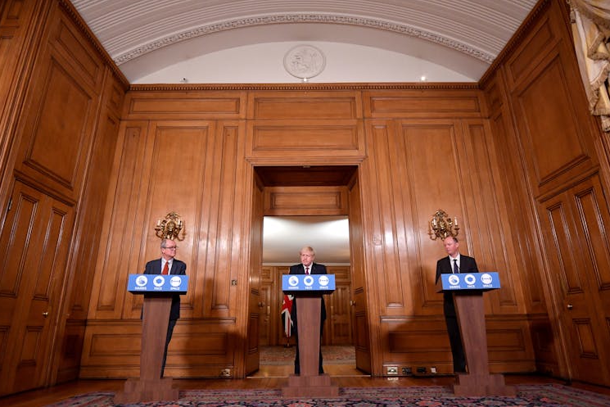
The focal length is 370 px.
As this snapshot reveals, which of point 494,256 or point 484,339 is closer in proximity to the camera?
point 484,339

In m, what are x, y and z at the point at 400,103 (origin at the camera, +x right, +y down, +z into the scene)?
(1.38, -1.44, 5.37)

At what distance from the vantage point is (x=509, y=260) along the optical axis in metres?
4.65

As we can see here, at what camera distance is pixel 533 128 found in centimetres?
431

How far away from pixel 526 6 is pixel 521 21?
0.21 meters

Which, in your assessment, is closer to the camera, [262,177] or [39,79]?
[39,79]

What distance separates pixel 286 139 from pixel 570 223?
3.42m

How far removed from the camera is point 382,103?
5.37 metres

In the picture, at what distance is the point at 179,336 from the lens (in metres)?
4.37

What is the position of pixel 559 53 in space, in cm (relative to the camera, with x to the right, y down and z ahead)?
(266, -157, 390)

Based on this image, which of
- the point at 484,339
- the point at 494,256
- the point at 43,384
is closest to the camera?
the point at 484,339

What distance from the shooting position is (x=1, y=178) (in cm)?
319

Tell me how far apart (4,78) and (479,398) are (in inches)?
193

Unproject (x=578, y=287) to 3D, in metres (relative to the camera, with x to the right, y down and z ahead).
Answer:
(2.68, 0.83, 3.65)

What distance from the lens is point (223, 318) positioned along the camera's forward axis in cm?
444

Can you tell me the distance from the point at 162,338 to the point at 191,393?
602 millimetres

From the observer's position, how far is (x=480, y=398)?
2.83 metres

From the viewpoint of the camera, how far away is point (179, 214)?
483 cm

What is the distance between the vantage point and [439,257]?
466cm

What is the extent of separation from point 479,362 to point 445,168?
2730 millimetres

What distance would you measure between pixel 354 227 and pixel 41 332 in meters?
3.81

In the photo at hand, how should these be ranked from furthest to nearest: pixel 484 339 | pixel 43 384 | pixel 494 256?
pixel 494 256
pixel 43 384
pixel 484 339

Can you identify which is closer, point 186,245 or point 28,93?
point 28,93
